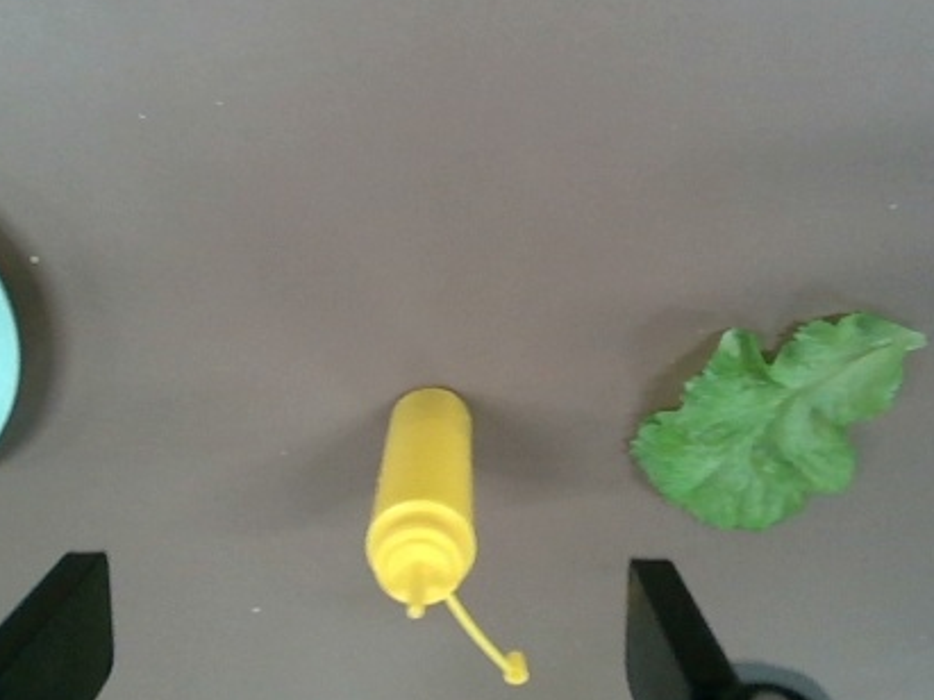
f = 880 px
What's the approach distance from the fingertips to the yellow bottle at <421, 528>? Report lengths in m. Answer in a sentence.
The approach depth from the fingertips to the yellow bottle at <421, 528> is about 0.202 meters.

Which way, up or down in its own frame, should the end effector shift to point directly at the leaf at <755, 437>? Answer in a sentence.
To aim directly at the leaf at <755, 437>, the end effector must shift, in its own frame, down.

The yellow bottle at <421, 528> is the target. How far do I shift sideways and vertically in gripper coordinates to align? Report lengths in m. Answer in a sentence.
The alignment correction needed for the yellow bottle at <421, 528> in the gripper's frame is 0.007 meters right and 0.079 meters down.

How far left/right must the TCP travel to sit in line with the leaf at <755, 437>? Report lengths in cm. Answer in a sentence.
I need to move sideways to line up with the leaf at <755, 437>, and the move is 19.7 centimeters right.

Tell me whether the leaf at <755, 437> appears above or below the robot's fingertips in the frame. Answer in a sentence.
In the frame, the leaf at <755, 437> is above the robot's fingertips.

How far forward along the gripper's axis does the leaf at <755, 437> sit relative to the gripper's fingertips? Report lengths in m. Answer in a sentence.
The gripper's remaining advance to be level with the leaf at <755, 437> is 0.329 meters.

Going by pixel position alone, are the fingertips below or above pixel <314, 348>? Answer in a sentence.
In the picture, the fingertips are below pixel <314, 348>.

